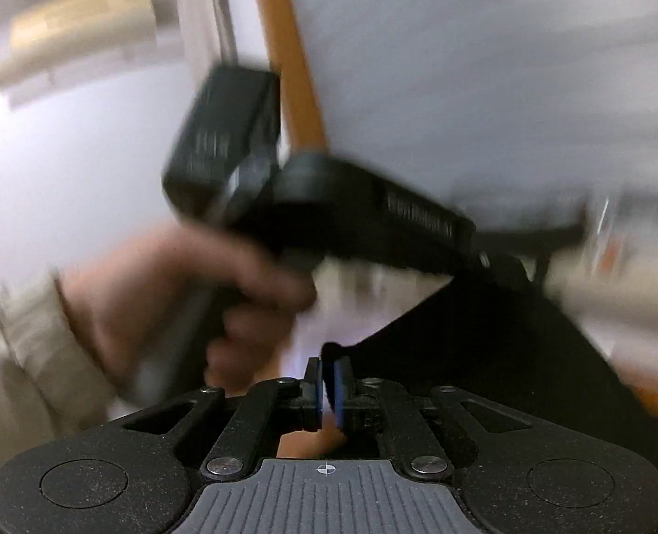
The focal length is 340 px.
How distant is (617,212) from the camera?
1.087 ft

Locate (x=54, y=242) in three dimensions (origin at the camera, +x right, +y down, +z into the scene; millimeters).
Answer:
(-1276, -131, 1254)

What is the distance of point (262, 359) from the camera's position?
0.182 m

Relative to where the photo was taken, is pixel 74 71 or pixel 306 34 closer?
pixel 306 34

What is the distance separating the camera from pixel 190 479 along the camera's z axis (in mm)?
51

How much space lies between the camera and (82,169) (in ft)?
4.099

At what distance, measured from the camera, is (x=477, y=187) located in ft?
1.796

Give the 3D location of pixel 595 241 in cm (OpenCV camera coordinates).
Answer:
(30.3, -3.3, 31.2)

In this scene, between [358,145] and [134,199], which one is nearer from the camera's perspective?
[358,145]

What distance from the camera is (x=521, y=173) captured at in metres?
0.460

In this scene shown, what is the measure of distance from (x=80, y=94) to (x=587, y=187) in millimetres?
1805

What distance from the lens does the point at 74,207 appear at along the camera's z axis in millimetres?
1268

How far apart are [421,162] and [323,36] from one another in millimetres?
489

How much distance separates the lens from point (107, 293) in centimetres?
16.8

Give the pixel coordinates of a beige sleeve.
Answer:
[19,343]

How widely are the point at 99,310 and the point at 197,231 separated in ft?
0.259

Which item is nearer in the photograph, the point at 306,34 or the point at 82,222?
the point at 306,34

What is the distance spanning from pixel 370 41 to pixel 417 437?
2.631 ft
